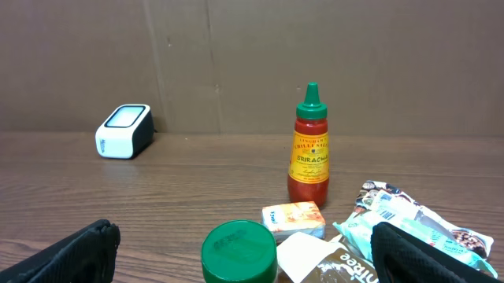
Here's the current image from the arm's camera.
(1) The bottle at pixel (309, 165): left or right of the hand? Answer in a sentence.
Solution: Horizontally, the bottle at pixel (309, 165) is offset from the gripper to the right.
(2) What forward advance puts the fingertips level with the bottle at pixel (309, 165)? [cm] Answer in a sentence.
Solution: Along the gripper's pointing direction, the bottle at pixel (309, 165) lies ahead of the fingertips by 23.7 cm.
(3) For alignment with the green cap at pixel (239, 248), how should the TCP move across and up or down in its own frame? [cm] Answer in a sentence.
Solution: Aligning the claw with the green cap at pixel (239, 248) in the tool frame takes 1.0 cm to the left and 10.3 cm down.
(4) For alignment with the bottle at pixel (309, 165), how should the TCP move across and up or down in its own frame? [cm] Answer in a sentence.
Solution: To center the bottle at pixel (309, 165) on the tool axis, the gripper moves 8.1 cm to the right and 10.8 cm down.
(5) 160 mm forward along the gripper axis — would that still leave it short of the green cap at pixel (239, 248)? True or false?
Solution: False
